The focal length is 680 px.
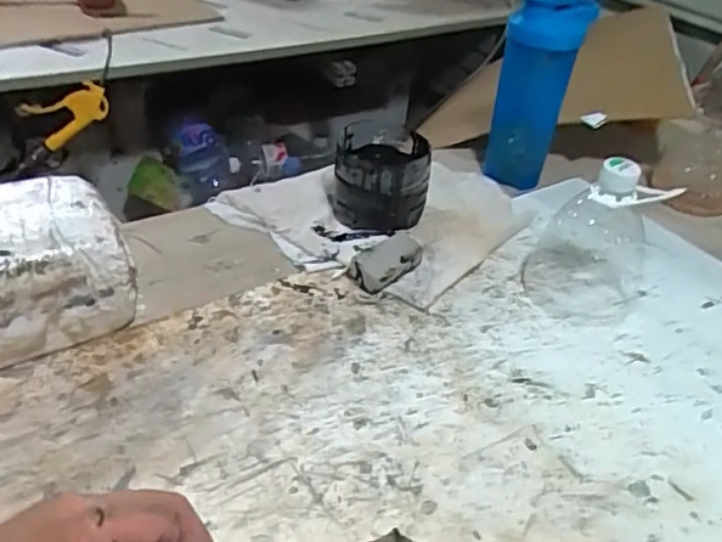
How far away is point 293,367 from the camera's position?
1.908 feet

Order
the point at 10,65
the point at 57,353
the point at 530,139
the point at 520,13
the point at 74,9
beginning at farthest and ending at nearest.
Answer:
the point at 74,9 → the point at 10,65 → the point at 530,139 → the point at 520,13 → the point at 57,353

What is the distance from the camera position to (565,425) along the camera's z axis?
554mm

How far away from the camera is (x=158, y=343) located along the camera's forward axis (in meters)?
0.592

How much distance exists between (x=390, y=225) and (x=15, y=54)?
893 mm

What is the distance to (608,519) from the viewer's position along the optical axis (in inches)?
19.20

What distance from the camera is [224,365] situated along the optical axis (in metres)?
0.575

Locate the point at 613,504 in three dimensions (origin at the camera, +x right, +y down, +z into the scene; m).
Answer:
(0.184, 0.171, 0.498)

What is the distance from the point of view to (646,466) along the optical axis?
0.528m

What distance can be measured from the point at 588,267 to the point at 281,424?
37.6 centimetres

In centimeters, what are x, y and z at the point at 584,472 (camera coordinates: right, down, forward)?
(16.9, 15.3, 51.8)

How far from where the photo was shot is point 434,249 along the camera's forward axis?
0.695 m

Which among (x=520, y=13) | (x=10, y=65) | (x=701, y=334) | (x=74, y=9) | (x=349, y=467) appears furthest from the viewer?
(x=74, y=9)

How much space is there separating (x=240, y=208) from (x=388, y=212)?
0.173m

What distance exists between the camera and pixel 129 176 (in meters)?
1.575

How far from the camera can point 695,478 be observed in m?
0.524

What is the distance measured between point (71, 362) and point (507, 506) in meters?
0.366

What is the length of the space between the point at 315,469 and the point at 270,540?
6.4cm

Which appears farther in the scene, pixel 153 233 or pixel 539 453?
pixel 153 233

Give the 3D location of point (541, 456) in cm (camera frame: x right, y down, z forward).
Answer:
(13.9, 14.3, 52.6)

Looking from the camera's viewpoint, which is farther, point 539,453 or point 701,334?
point 701,334

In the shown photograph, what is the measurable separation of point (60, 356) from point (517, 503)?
0.383 meters

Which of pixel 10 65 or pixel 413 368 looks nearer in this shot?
pixel 413 368
